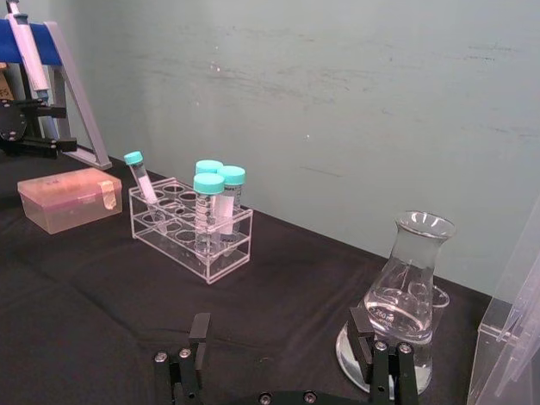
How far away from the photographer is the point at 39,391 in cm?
25.9

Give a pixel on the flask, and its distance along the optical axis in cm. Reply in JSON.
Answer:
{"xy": [405, 290], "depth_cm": 25.2}

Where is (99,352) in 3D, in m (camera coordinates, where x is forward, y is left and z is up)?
(0.297, 0.152, -0.133)

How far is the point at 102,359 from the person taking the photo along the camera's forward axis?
0.290 m

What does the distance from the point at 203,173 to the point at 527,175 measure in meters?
0.641

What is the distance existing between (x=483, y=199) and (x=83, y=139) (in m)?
1.544

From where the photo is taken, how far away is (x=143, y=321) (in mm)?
335

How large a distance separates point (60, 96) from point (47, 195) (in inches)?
13.21

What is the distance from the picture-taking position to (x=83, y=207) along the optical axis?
1.602ft

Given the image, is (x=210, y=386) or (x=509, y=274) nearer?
(x=210, y=386)

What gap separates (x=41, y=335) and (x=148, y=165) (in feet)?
3.535

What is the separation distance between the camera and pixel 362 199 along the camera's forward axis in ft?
2.879

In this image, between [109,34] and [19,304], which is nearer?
[19,304]

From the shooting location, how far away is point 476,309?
0.404 m

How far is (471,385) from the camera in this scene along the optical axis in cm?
30.6

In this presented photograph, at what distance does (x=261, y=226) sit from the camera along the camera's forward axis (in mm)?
550

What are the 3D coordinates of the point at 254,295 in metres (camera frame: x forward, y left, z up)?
(0.391, 0.018, -0.108)

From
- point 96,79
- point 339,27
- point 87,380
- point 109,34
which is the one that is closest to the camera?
point 87,380
